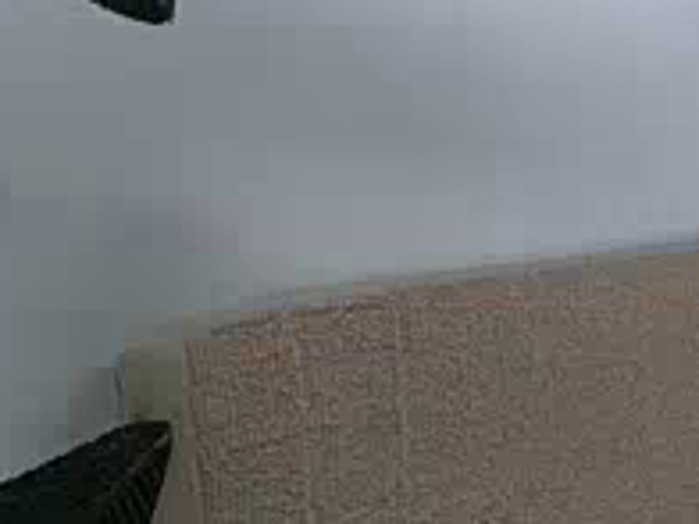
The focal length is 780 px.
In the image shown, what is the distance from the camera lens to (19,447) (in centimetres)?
20.3

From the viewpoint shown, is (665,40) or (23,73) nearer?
(23,73)

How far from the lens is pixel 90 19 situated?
0.222 m

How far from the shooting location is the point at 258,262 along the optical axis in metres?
0.225

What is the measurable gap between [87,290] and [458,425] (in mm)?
109

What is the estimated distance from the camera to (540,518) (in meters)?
0.239

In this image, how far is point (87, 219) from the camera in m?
0.214

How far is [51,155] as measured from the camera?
0.701ft

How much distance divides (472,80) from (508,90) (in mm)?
14

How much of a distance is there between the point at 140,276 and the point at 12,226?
3.2 centimetres

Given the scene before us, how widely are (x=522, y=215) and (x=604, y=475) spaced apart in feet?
0.293

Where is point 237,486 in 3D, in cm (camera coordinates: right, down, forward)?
(-2.8, 5.8, 21.1)

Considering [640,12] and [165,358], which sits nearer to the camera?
[165,358]

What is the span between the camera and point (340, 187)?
0.775 feet

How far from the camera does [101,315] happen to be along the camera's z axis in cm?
21.2

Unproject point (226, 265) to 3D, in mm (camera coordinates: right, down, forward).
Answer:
(-33, 1, 223)

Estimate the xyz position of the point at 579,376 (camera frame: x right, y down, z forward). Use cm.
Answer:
(7.5, 3.7, 24.6)

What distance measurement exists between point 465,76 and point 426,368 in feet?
0.325

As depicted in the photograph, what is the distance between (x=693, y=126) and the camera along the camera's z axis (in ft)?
0.939

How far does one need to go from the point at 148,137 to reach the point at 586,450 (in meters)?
0.164

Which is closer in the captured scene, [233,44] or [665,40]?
[233,44]

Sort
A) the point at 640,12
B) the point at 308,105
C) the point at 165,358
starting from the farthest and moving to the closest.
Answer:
the point at 640,12
the point at 308,105
the point at 165,358

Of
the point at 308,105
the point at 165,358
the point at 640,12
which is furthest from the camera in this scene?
the point at 640,12
